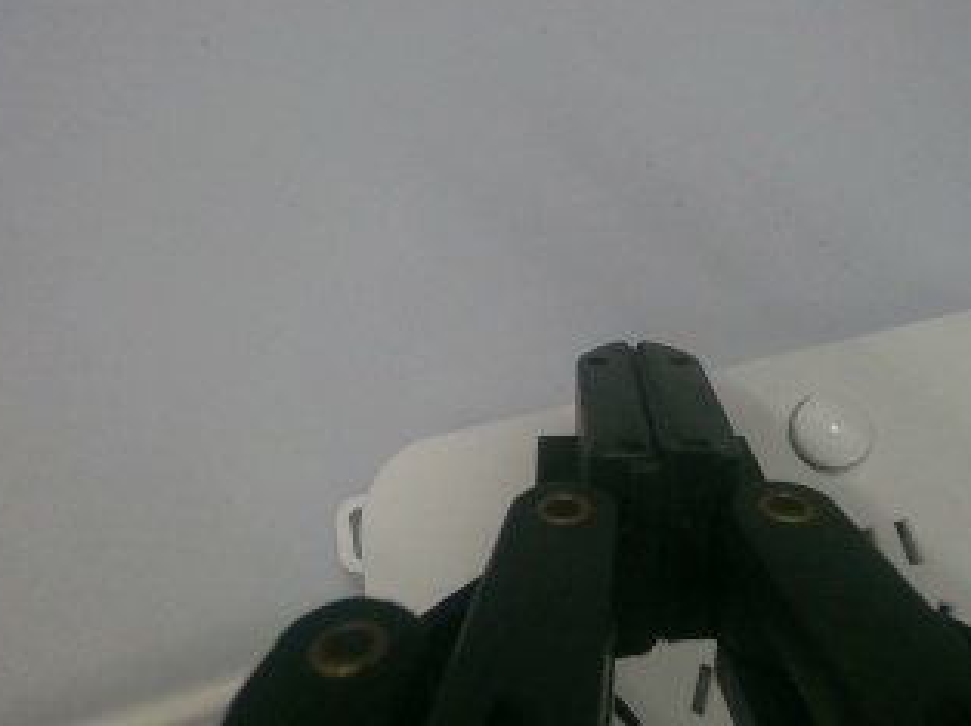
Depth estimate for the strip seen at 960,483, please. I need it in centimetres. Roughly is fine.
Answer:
12 centimetres
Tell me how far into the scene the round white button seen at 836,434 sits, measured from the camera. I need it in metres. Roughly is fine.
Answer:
0.12 metres
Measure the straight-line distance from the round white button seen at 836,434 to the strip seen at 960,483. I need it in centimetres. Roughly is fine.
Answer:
2 centimetres
